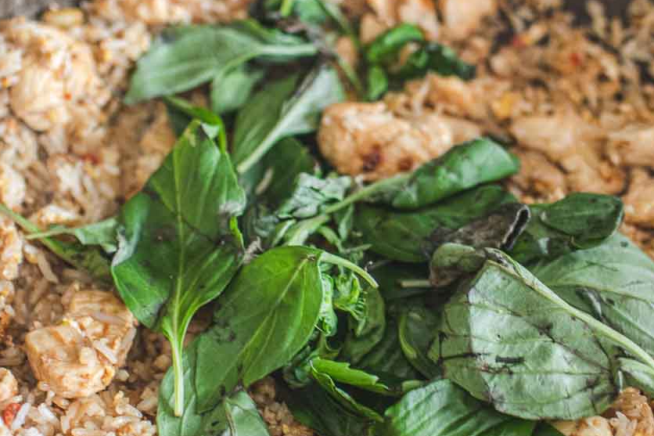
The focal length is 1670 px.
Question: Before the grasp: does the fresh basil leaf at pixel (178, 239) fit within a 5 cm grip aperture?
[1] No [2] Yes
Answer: 2

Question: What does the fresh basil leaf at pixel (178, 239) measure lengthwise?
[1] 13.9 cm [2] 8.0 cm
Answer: 2

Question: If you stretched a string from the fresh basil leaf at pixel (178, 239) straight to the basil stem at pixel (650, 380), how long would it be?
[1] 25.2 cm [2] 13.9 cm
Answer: 2

